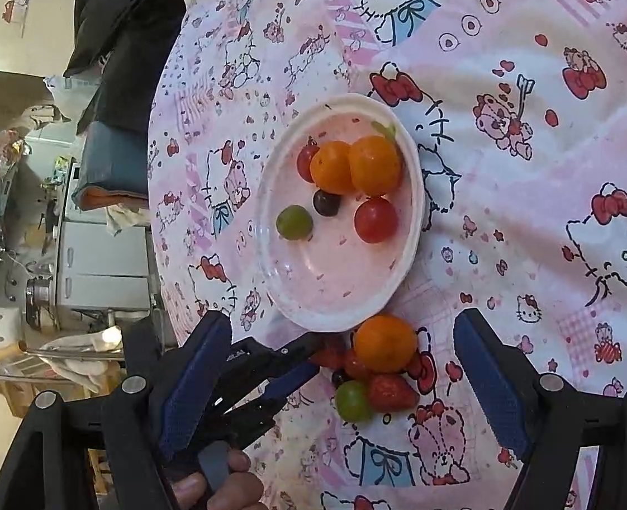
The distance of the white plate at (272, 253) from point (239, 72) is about 28.3 cm.
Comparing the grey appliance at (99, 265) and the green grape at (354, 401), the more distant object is the grey appliance.
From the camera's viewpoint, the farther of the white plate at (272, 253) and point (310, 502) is the white plate at (272, 253).
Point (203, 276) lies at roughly 45.6 cm from the camera.
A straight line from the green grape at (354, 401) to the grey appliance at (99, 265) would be 266.8 cm long.
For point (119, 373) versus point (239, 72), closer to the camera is point (239, 72).
